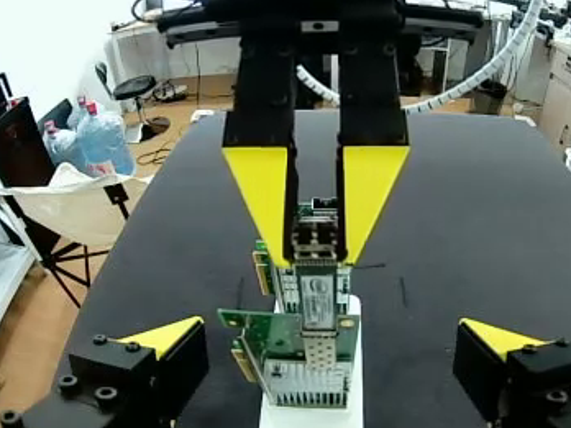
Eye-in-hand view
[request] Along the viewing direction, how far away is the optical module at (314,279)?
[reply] 4.5 in.
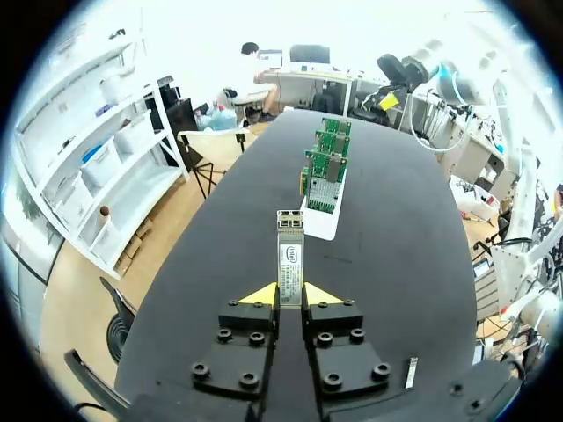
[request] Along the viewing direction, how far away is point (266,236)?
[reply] 13.6 in.
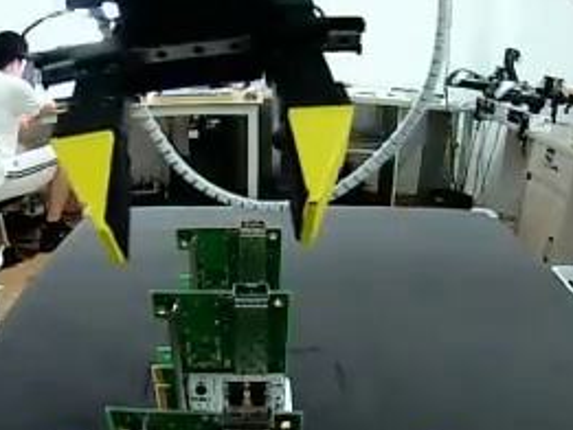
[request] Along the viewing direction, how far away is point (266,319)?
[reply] 8.1 in.
